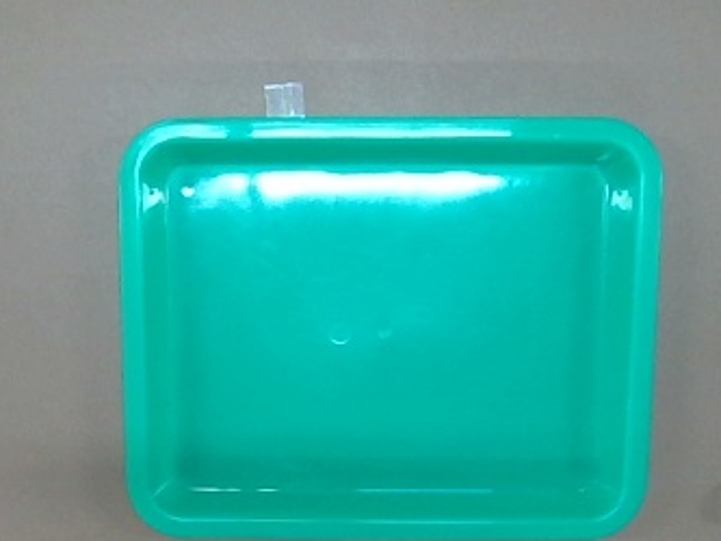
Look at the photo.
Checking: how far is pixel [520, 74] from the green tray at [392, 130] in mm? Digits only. 94
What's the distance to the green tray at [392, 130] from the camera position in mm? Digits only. 530
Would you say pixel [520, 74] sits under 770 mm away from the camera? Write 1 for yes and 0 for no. 1
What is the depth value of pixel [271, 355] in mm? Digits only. 557
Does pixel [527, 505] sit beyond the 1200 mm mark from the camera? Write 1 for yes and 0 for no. 0
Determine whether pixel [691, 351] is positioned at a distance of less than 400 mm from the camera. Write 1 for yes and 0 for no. 0
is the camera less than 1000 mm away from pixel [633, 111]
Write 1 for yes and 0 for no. 1
